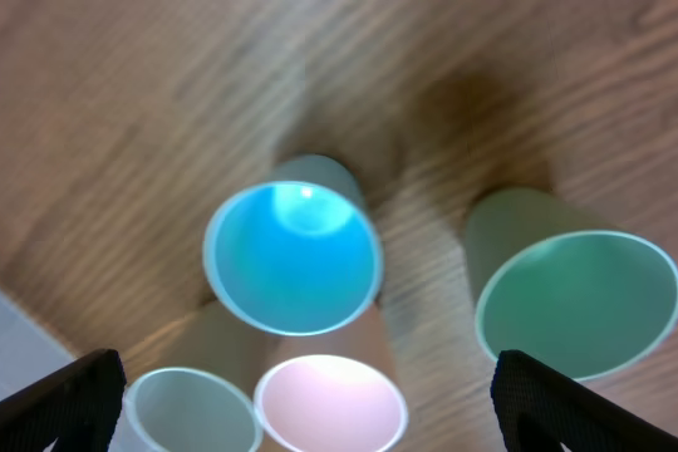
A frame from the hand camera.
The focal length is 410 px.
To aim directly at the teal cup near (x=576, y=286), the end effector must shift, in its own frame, down.
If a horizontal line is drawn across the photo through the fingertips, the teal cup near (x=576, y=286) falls above it.
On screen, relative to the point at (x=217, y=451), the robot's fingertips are higher.
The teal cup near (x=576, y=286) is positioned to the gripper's right.
